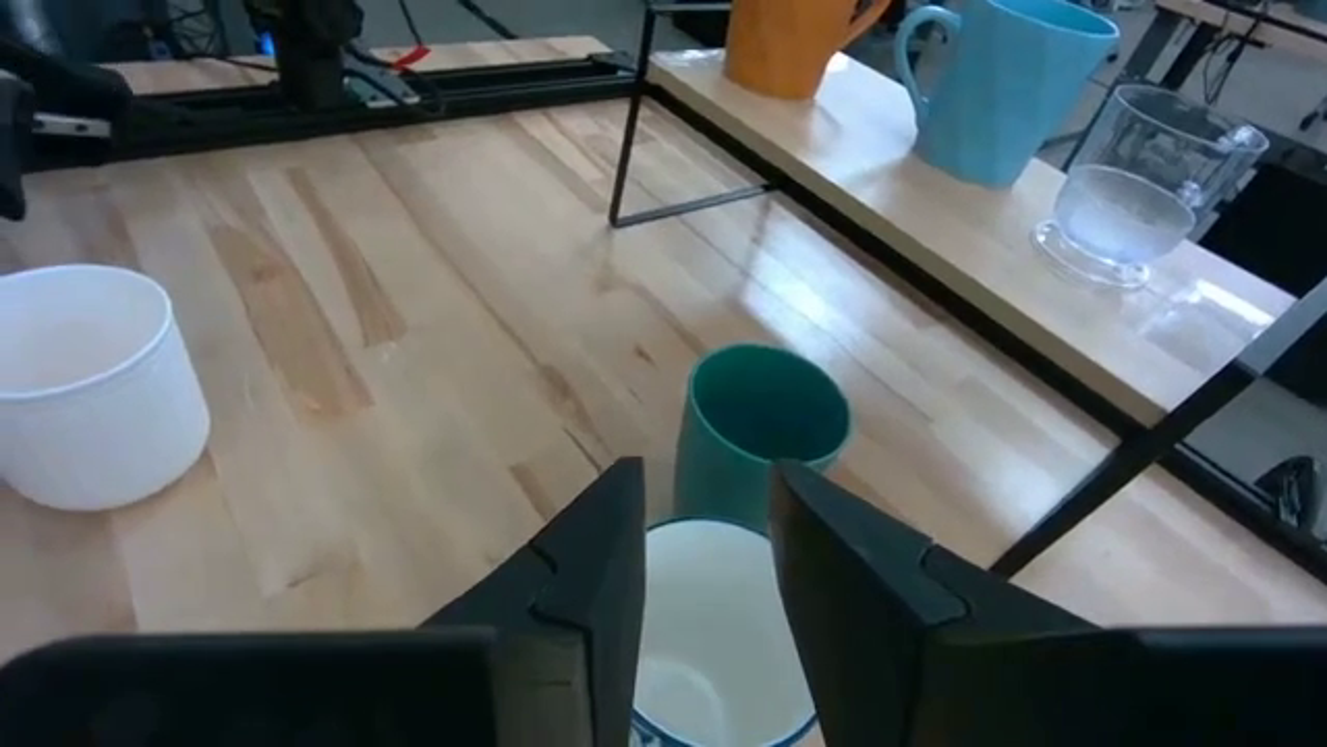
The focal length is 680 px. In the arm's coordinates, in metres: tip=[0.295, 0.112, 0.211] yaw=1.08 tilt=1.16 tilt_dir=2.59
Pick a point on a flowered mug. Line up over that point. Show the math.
Flowered mug: pixel (716, 621)
Going straight down, the gripper lands: below the picture
Error right in the picture ≈ 0.028 m
Error up in the picture ≈ 0.040 m
Picture right, in the arm's axes = (cos(yaw), sin(yaw)) = (cos(1.08), sin(1.08)) = (0.471, 0.882)
Picture up, in the arm's axes = (-sin(yaw), cos(yaw)) = (-0.882, 0.471)
Move = error right × picture right + error up × picture up = 0.028 × (0.471, 0.882) + 0.040 × (-0.882, 0.471) = (-0.022, 0.044) m
New position = tip + move = (0.295, 0.112) + (-0.022, 0.044) = (0.273, 0.156) m
Length of the move = √((-0.022)² + 0.044²) = 0.049 m
Lined up before moving (within 0.02 m)? 0.049 ≥ 0.02, so no
